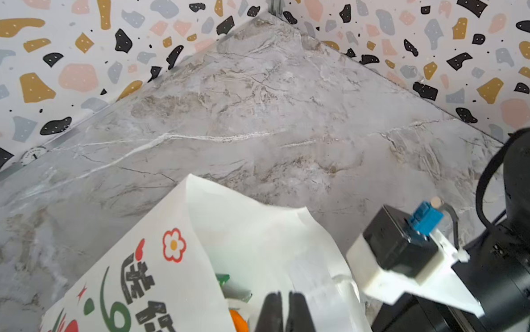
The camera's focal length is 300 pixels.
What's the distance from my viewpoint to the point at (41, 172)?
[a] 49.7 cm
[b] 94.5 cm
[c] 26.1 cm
[a] 49.7 cm
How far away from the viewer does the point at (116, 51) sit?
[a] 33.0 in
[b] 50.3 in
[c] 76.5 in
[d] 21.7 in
[d] 21.7 in
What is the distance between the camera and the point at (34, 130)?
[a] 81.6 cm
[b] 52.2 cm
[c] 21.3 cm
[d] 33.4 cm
[b] 52.2 cm
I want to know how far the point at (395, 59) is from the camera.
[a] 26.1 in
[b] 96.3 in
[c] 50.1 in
[a] 26.1 in
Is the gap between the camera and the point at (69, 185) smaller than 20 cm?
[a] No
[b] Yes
[a] No
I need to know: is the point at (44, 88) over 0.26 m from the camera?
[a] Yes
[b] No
[a] Yes
